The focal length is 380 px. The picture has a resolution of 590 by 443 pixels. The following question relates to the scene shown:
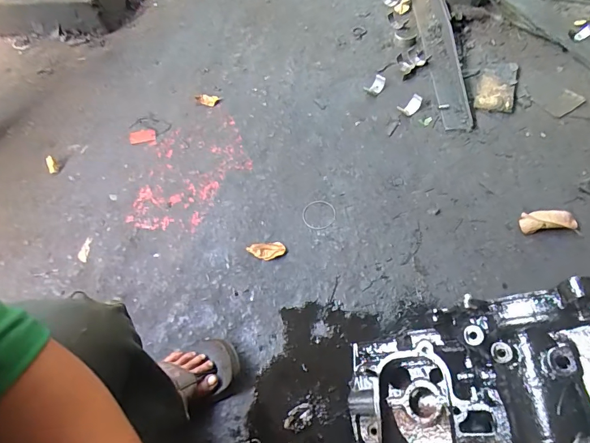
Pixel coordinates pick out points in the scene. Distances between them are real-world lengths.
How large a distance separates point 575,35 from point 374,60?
58.6 centimetres

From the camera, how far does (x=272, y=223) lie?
36.43 inches

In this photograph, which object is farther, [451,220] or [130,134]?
[130,134]

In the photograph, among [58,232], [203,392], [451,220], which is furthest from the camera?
[58,232]

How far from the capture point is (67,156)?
115.1cm

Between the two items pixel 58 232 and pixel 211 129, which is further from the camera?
pixel 211 129

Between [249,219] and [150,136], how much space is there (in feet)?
1.413

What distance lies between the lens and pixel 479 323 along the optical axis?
0.393m

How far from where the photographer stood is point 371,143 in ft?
3.282

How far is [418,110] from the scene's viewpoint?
103.3 centimetres

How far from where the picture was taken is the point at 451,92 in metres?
1.040

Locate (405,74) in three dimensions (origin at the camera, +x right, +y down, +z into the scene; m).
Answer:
(0.328, -0.434, 1.108)

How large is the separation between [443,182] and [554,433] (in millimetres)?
666

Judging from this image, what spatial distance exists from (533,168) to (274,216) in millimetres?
642

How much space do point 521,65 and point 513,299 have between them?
3.275 ft

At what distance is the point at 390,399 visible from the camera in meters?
0.493

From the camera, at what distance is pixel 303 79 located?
3.836 feet

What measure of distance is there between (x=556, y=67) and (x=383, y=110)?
0.541 meters

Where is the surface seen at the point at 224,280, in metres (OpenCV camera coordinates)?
(-0.154, 0.130, 0.861)

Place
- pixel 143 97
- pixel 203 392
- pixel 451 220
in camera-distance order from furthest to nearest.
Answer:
pixel 143 97 > pixel 451 220 > pixel 203 392

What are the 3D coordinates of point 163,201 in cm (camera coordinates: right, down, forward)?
(-33.4, -5.0, 100.6)

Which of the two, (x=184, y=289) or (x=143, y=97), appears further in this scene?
(x=143, y=97)

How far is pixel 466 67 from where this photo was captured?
3.562 feet
